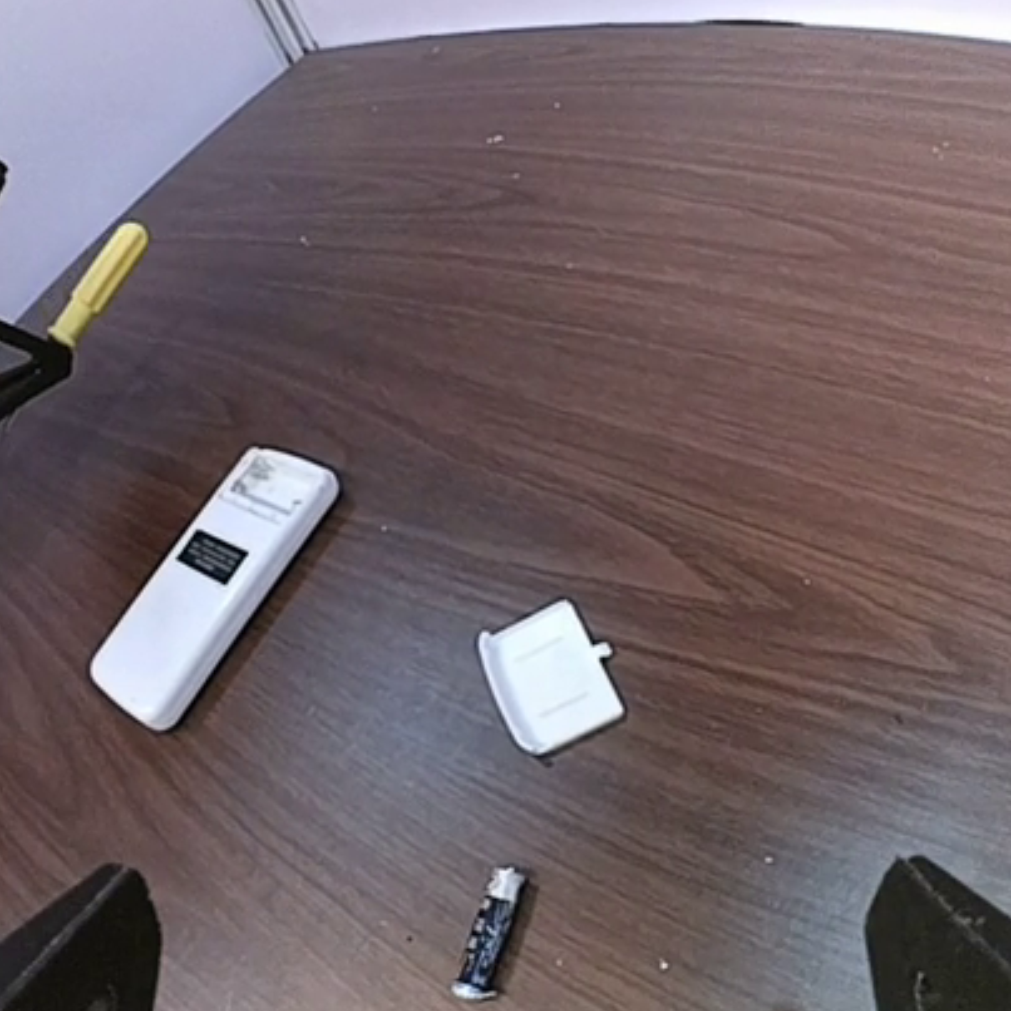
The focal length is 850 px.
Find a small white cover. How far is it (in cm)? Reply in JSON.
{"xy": [553, 691], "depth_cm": 27.4}
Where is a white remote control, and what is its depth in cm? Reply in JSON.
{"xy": [264, 513], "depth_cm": 35.2}
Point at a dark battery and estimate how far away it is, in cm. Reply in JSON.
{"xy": [497, 914], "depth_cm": 22.7}
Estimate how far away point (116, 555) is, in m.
0.396
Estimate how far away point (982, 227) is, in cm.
34.3
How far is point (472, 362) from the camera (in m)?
0.394
